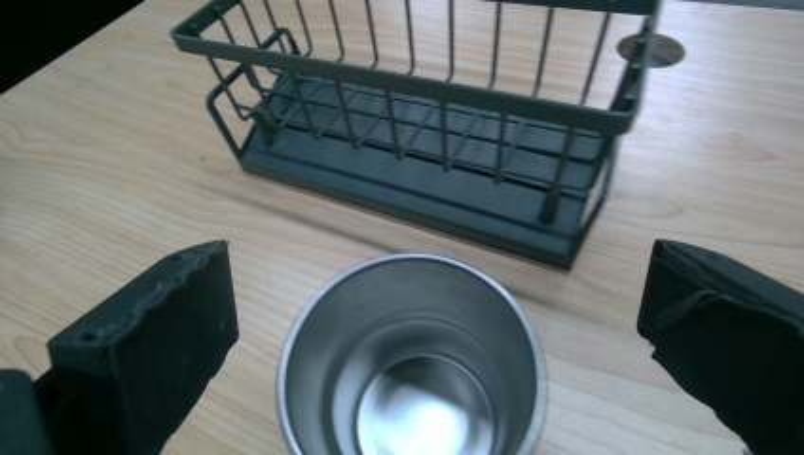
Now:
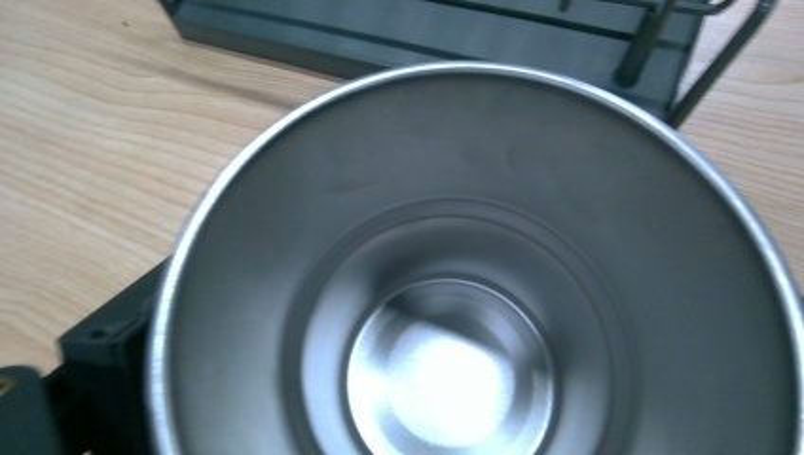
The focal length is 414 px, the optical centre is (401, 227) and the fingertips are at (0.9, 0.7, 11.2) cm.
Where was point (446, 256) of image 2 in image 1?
[421, 340]
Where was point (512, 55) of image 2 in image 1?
[474, 199]
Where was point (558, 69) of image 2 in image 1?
[502, 212]
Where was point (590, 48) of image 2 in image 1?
[523, 196]
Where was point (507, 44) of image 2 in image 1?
[471, 192]
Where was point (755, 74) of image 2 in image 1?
[642, 211]
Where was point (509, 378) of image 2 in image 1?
[464, 423]
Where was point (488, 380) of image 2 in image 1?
[450, 424]
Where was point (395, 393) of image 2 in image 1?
[388, 432]
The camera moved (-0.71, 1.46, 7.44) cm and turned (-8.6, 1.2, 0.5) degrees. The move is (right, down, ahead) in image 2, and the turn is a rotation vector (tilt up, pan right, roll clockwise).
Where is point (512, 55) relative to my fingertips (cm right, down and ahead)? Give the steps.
Match in image 1: (474, 199)
Lens distortion: small
Without the rotation = (474, 199) rotated by (8.6, -1.2, -0.5) degrees = (466, 135)
Shift in y = 135 − 55 = 80 px
Pixels from centre = 135 − 227 = -92 px
Depth = (focal length × move down − pixels from centre × move ahead) ÷ shift = (414 × 1.46 − (-92) × 7.44) ÷ 80 = (604.44 − (-684.48)) ÷ 80 = 1288.92 ÷ 80 = 16.1 cm
Right of the camera = (x − centre x) × depth ÷ focal length = (512 − 401) × 16.1 ÷ 414 = 4.3 cm
Down from the camera = (y − centre y) × depth ÷ focal length = (55 − 227) × 16.1 ÷ 414 = -6.7 cm
From the fingertips = (right, down, depth) − fingertips = (4.3, -6.7, 16.1) − (0.9, 0.7, 11.2) = (3.4, -7.4, 4.9) cm
Would closing now pinch that exact spot? no
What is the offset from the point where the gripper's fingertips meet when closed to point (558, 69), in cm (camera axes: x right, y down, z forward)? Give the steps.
Match in image 1: (502, 212)
Lens distortion: small
Without the rotation = (502, 212) rotated by (8.6, -1.2, -0.5) degrees = (494, 148)
Shift in y = 148 − 69 = 79 px
Pixels from centre = 148 − 227 = -79 px
Depth = (focal length × move down − pixels from centre × move ahead) ÷ shift = (414 × 1.46 − (-79) × 7.44) ÷ 79 = (604.44 − (-587.76)) ÷ 79 = 1192.2 ÷ 79 = 15.1 cm
Right of the camera = (x − centre x) × depth ÷ focal length = (558 − 401) × 15.1 ÷ 414 = 5.7 cm
Down from the camera = (y − centre y) × depth ÷ focal length = (69 − 227) × 15.1 ÷ 414 = -5.8 cm
From the fingertips = (right, down, depth) − fingertips = (5.7, -5.8, 15.1) − (0.9, 0.7, 11.2) = (4.8, -6.5, 3.9) cm
Would closing now pinch that exact spot? no
